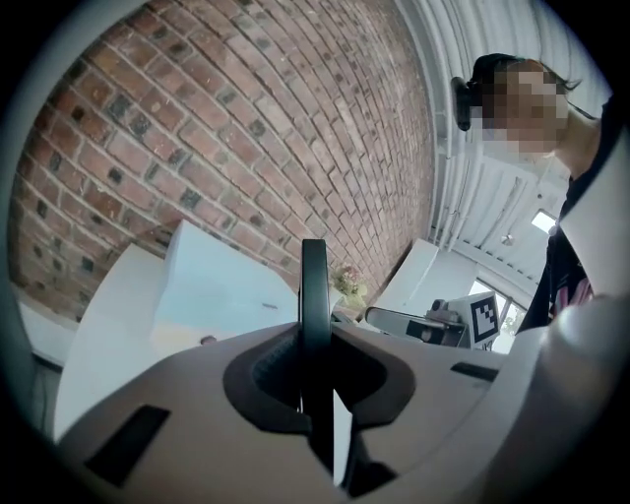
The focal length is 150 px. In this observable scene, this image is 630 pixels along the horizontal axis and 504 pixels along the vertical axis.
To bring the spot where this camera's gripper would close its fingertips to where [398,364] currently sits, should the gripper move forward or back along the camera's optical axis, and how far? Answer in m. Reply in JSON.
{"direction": "back", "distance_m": 0.060}

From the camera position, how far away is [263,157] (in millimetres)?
348

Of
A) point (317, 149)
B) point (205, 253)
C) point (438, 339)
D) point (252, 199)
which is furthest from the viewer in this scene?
point (317, 149)

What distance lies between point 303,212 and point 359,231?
409 millimetres

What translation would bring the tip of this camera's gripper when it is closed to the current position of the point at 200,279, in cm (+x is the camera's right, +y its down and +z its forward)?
(-16.1, -1.5, 6.1)

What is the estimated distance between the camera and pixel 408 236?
1470 mm

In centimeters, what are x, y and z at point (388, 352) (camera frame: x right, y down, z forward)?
(3.7, 5.0, 6.0)

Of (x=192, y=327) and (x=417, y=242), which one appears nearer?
(x=192, y=327)

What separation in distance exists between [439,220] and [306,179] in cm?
237.4

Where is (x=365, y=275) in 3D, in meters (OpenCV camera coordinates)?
(0.416, 0.199, 1.148)

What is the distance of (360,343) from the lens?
73mm

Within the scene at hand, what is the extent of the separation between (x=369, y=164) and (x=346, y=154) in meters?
0.170

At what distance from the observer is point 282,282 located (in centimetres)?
46.2

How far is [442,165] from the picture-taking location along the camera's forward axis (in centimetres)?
121.2

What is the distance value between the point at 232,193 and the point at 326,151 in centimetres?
33.4

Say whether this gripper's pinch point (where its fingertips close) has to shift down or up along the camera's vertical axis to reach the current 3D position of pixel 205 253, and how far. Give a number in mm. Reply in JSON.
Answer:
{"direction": "up", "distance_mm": 48}

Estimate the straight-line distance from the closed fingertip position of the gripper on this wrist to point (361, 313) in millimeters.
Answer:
1685

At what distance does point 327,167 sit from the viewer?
0.487 meters

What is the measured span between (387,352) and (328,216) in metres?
0.569

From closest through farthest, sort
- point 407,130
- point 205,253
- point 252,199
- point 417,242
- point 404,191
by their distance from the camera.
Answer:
point 205,253 → point 252,199 → point 407,130 → point 404,191 → point 417,242

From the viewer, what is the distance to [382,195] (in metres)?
0.791

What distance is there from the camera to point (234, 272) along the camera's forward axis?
27.6cm

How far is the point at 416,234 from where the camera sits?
1738 mm

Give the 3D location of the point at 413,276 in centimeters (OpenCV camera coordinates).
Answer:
(109.8, 28.2, 144.3)

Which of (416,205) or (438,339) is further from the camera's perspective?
(416,205)

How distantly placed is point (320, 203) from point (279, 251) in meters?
0.234

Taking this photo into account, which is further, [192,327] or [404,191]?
[404,191]
